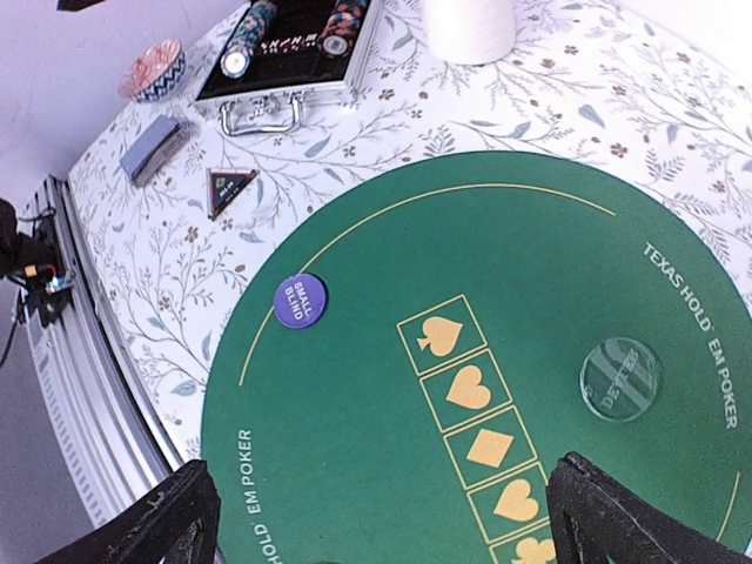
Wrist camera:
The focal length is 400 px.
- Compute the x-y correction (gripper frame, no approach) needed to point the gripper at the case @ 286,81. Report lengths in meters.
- Left: 0.096 meters and up: 0.114 meters.
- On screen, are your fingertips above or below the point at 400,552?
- Above.
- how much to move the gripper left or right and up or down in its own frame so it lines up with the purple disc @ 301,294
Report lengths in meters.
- Left: 0.063 meters and down: 0.062 meters.
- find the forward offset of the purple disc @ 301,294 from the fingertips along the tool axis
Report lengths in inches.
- Approximately 9.0 inches.
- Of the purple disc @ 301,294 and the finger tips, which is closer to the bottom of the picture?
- The finger tips.
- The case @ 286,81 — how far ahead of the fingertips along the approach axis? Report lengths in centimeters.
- Approximately 36.8 centimeters.
